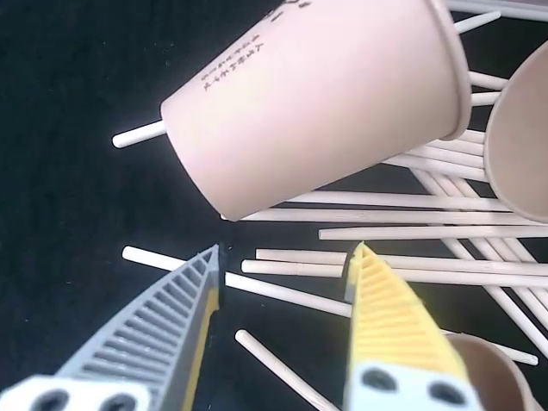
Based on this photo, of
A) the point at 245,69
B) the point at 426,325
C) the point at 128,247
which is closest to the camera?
the point at 426,325

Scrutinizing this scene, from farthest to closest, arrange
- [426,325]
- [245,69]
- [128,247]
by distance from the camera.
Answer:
[128,247]
[245,69]
[426,325]

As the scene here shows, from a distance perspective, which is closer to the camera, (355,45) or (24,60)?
(355,45)

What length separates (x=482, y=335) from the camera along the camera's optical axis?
0.605ft

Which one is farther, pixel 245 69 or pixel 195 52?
pixel 195 52

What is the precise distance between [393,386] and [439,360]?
0.014 m

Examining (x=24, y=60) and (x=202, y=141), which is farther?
(x=24, y=60)

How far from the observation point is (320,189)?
0.606ft

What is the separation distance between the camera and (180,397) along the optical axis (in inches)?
3.40

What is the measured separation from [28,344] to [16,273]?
3.1cm

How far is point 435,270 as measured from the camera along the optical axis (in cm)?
18.4

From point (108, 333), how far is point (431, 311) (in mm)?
147

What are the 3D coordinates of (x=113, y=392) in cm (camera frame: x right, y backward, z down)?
(-2.9, -7.2, 3.4)

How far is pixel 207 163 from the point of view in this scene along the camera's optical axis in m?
0.134

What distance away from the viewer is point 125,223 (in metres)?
0.177

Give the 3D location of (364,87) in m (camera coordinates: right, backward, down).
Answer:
(0.027, -0.119, -0.036)

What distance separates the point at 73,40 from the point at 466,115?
172 mm

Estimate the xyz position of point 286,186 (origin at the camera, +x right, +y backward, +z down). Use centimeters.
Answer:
(0.4, -14.1, -0.7)

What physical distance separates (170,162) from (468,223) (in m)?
0.141

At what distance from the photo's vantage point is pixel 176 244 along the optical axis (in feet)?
0.584

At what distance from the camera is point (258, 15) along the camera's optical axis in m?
0.189

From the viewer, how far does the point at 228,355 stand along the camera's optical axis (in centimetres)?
17.6

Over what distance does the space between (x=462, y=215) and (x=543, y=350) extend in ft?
0.236
